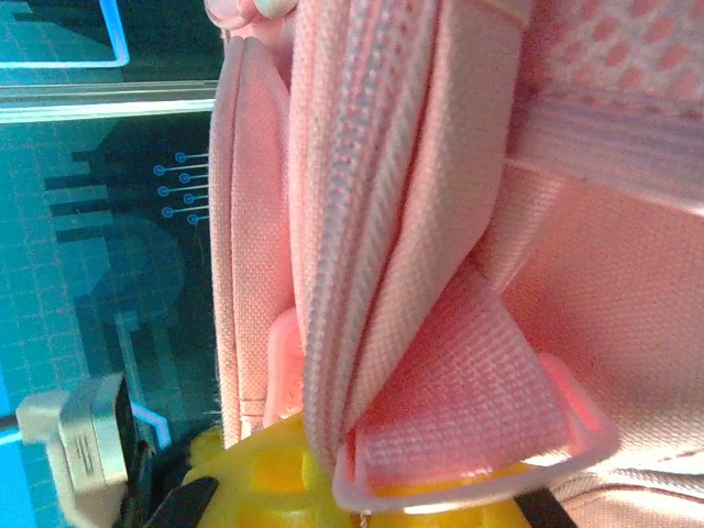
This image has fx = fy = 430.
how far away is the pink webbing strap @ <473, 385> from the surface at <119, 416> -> 20.3 centimeters
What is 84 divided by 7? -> 12
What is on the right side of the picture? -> It is part of a pink fabric bag.
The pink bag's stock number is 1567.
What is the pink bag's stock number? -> 1567
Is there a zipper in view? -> Yes, there is.
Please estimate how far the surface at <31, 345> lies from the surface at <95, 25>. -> I get 47.9 centimeters.
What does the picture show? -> A close-up of a pink fabric bag with zippers and straps, above yellow gripper-like parts and beside a teal surface with a grid and circuit-like pattern.
